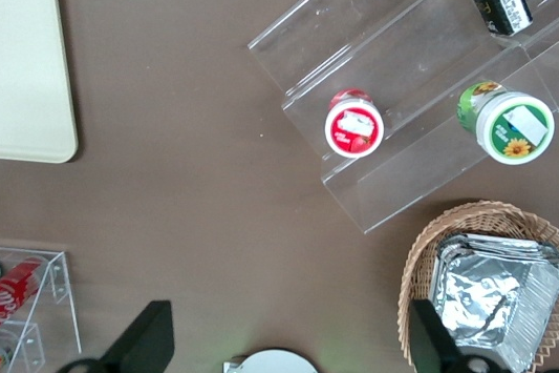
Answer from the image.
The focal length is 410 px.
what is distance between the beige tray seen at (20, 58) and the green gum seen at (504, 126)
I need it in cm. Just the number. 60.4
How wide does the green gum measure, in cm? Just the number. 5.3
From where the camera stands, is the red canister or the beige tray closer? red canister
